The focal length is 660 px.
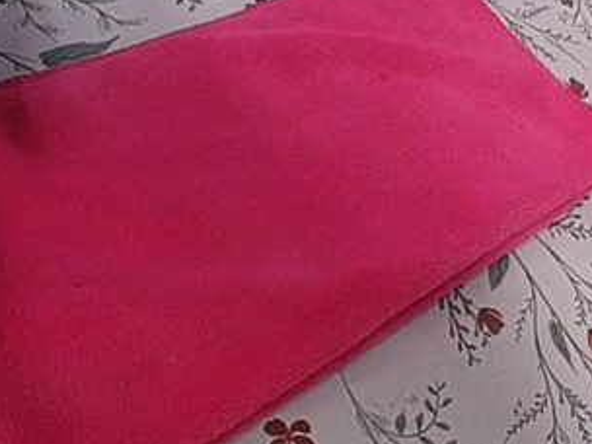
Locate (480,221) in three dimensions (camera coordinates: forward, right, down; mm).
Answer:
(248, 70, -1)

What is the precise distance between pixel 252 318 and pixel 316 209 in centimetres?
5.0

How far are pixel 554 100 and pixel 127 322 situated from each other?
220 mm

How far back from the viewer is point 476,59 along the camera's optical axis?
30.1 centimetres

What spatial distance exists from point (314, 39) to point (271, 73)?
0.092 feet

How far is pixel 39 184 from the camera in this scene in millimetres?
213

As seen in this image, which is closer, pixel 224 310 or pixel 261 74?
pixel 224 310

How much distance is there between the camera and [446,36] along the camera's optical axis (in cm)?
30.5

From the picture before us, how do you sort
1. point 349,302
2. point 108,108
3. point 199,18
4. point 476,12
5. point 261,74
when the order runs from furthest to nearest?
point 476,12 > point 199,18 > point 261,74 > point 108,108 > point 349,302

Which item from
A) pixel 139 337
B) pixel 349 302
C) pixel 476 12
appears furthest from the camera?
pixel 476 12

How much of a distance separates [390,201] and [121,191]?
0.096 m

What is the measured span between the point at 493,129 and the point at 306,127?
0.087 metres

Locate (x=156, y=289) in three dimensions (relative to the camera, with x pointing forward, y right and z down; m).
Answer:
(0.202, -0.043, 0.020)

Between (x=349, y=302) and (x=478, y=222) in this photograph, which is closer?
(x=349, y=302)

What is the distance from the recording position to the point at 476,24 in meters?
0.315

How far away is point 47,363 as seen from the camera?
18.0 cm

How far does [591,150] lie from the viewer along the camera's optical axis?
0.287 m

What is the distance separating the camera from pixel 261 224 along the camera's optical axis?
225 mm

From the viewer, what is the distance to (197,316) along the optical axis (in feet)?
0.657

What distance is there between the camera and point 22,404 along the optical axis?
0.172 metres

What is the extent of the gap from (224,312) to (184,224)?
0.035 metres

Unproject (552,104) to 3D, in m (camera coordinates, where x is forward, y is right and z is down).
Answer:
(0.296, 0.121, -0.057)

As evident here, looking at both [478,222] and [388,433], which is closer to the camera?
[388,433]
